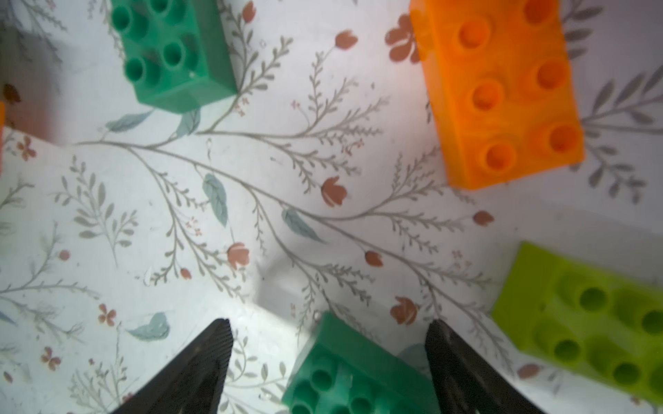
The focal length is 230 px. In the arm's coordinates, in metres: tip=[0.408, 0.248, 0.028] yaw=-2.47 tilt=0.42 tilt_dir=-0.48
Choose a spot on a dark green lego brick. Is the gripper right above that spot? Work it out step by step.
Dark green lego brick: at (178, 69)
Spot straight below the gripper: (330, 334)
Offset right in the picture ~ -0.051 m
Offset up in the picture ~ 0.094 m
Picture right, in the arm's axes = (cos(yaw), sin(yaw)) = (cos(-2.47), sin(-2.47)) = (-0.783, -0.622)
Picture up, in the arm's axes = (-sin(yaw), cos(yaw)) = (0.622, -0.783)
Move = offset right * picture right + offset up * picture up = -0.051 * (-0.783, -0.622) + 0.094 * (0.622, -0.783) = (0.098, -0.042) m
New position = tip + move = (0.408, 0.248) + (0.098, -0.042) = (0.506, 0.206) m
Length of the move = sqrt(0.098**2 + (-0.042)**2) = 0.107 m
Lined up (within 0.02 m)? 0.107 >= 0.02, so no
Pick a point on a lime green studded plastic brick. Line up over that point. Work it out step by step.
Lime green studded plastic brick: at (578, 316)
Spot straight below the gripper: (330, 334)
Offset right in the picture ~ 0.078 m
Offset up in the picture ~ 0.021 m
Picture right, in the arm's axes = (cos(yaw), sin(yaw)) = (cos(-2.47), sin(-2.47)) = (-0.783, -0.622)
Picture up, in the arm's axes = (-sin(yaw), cos(yaw)) = (0.622, -0.783)
Move = offset right * picture right + offset up * picture up = 0.078 * (-0.783, -0.622) + 0.021 * (0.622, -0.783) = (-0.048, -0.065) m
New position = tip + move = (0.408, 0.248) + (-0.048, -0.065) = (0.360, 0.183) m
Length of the move = sqrt((-0.048)**2 + (-0.065)**2) = 0.081 m
Lined up to begin with (within 0.02 m)? 0.081 >= 0.02, so no
